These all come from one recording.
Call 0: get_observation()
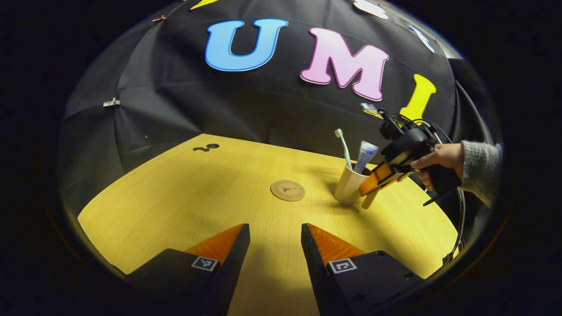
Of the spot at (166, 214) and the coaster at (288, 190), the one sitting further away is the coaster at (288, 190).
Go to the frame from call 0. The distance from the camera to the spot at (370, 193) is 12 in.
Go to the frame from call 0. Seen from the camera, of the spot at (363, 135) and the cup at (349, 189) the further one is the spot at (363, 135).
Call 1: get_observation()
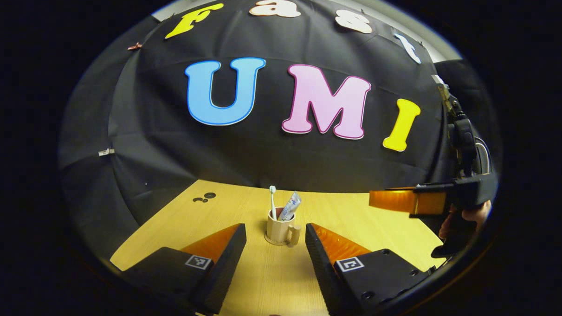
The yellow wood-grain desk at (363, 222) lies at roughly 20 in from the camera.
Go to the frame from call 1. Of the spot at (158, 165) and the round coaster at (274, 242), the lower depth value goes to the round coaster at (274, 242).
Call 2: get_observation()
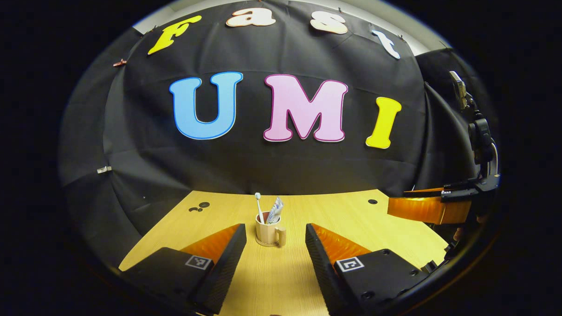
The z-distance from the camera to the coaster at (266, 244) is 16 in.
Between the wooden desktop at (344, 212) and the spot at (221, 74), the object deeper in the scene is the wooden desktop at (344, 212).
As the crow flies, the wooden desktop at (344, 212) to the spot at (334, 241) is 23 in.
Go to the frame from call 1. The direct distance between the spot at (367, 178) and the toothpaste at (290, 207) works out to 21 in.
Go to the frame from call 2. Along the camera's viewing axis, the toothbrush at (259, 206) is 18 in out.
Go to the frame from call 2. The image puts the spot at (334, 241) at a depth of 4 in.
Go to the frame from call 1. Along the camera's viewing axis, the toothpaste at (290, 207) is 15 in out.
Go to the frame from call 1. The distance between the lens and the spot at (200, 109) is 20 in.
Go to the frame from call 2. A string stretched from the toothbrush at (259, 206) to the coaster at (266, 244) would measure 6 in.
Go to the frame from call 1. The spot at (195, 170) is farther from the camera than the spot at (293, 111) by 6 in.
